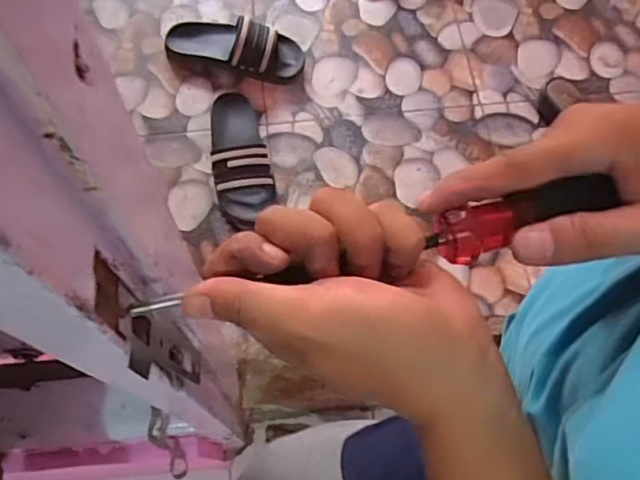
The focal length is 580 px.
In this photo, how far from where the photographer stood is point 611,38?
117.2 centimetres

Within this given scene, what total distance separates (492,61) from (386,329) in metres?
1.023

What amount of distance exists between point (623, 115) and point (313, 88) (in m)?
0.873

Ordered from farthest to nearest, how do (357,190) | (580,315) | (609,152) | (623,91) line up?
(623,91) > (357,190) > (580,315) > (609,152)

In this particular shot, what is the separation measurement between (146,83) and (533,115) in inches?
28.43

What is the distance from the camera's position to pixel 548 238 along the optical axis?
26.4 centimetres

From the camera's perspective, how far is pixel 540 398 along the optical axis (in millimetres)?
357

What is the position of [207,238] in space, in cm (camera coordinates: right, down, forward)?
(-19.3, -0.2, 98.2)

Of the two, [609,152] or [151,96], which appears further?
[151,96]

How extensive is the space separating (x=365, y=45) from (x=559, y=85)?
0.368 meters

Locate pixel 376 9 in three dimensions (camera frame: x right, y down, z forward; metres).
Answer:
(0.113, -0.460, 1.171)

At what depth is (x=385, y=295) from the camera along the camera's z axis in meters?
0.242

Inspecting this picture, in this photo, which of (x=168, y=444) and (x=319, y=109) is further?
(x=319, y=109)

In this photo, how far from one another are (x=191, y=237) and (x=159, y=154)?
16.9 centimetres

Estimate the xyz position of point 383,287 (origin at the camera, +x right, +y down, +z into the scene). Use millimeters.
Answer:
(27, 20, 247)

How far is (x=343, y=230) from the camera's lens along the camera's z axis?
25.8cm

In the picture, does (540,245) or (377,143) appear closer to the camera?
(540,245)

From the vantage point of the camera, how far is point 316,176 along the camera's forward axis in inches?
40.59

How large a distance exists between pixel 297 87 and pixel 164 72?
0.837 feet

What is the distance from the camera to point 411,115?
42.72 inches

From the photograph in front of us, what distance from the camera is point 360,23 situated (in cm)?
114.9

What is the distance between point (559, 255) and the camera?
0.265 meters

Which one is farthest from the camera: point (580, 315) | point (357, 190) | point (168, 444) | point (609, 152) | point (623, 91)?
point (623, 91)
